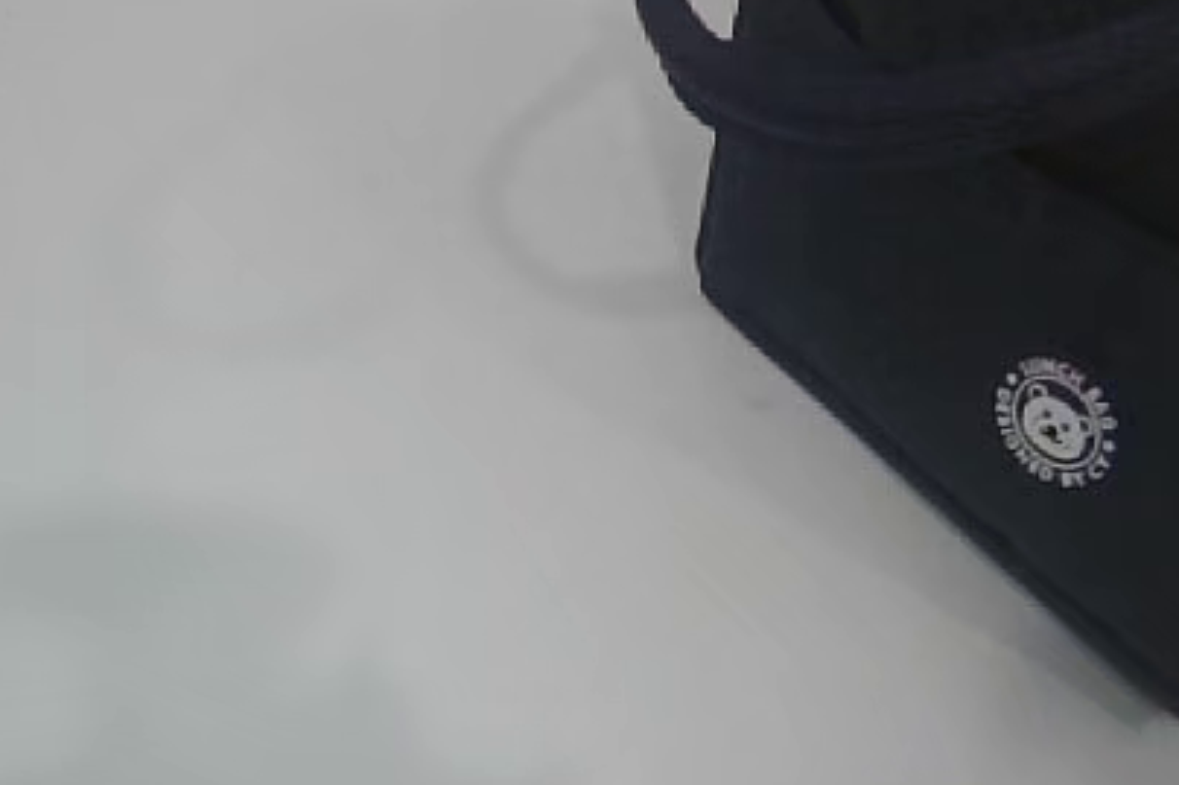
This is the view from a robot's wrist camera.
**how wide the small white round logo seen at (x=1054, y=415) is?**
3.4 cm

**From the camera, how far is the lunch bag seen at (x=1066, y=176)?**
31.5 cm

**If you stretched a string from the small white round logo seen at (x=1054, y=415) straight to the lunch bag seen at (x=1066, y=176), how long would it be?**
6.3 cm

